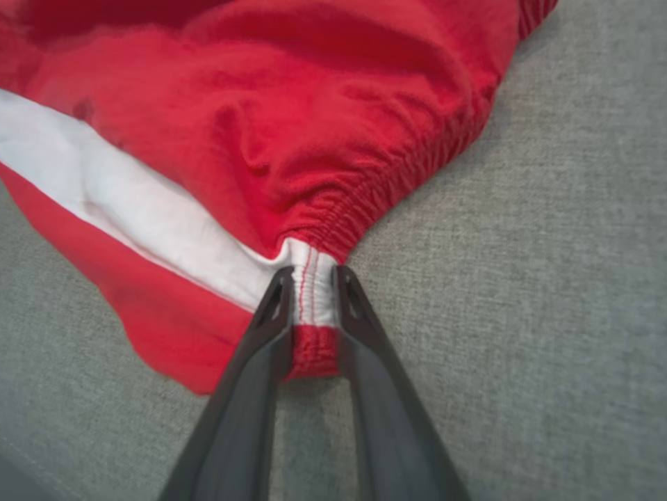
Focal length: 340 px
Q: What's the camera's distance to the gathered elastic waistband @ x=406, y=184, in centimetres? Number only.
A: 10.6
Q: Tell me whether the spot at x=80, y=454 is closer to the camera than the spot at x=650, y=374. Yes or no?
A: No
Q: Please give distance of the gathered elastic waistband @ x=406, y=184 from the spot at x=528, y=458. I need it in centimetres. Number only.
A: 7.4
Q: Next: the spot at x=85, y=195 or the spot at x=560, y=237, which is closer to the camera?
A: spot at x=560, y=237
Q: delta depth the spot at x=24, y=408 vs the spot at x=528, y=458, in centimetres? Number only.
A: 4.3
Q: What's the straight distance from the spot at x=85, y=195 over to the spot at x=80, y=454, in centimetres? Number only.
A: 9.8
